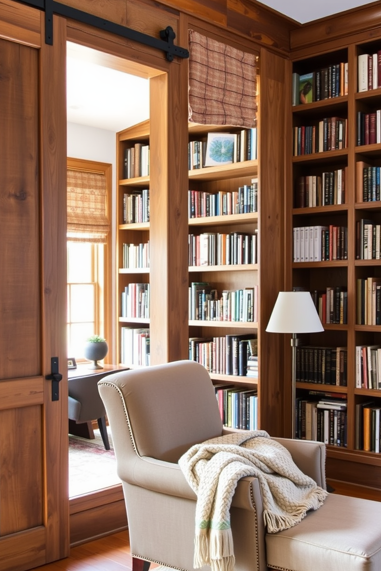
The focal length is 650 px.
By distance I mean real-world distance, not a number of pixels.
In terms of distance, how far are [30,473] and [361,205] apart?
2.59 m

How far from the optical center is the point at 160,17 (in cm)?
363

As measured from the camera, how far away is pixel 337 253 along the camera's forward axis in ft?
14.4

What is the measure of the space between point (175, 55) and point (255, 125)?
78 centimetres

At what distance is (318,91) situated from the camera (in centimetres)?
447

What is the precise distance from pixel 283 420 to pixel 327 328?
739 millimetres

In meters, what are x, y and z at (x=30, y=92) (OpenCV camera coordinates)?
(-0.75, -0.90, 3.04)

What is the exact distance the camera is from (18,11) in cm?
295

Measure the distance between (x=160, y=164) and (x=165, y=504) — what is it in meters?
1.91

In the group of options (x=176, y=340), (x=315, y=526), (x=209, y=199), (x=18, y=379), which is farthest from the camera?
(x=209, y=199)

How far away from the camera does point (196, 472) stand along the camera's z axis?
2.54 meters

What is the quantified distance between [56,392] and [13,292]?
53cm

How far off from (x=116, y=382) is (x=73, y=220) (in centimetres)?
333

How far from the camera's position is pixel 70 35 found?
318 cm

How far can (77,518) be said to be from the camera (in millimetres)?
3307

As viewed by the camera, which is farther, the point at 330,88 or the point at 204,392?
the point at 330,88

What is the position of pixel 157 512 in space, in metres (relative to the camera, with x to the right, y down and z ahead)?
(-0.14, 0.96, 2.75)

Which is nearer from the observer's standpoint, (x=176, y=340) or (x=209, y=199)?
(x=176, y=340)

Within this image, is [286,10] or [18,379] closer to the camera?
[18,379]

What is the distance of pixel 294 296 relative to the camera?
4034 mm

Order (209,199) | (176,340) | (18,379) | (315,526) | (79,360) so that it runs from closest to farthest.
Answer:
(315,526), (18,379), (176,340), (209,199), (79,360)

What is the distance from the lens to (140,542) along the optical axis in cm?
284

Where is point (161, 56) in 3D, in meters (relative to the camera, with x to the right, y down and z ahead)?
(-0.16, -1.28, 3.64)
